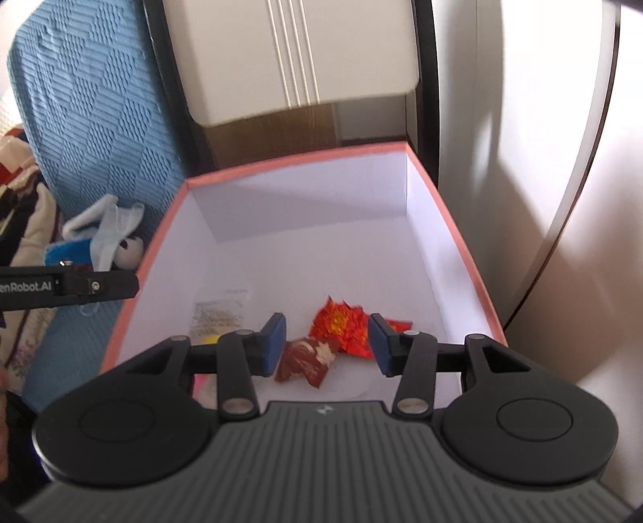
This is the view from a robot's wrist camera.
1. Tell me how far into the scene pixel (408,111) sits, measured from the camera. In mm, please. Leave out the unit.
1179
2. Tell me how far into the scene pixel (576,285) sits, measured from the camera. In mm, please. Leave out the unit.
227
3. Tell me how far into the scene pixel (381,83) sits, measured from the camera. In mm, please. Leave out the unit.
316
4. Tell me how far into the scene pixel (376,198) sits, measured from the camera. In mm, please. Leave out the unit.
401
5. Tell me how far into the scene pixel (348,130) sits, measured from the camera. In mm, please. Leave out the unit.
1264
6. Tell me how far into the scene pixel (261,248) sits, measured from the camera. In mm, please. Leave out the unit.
418
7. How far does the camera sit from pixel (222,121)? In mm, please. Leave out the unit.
341
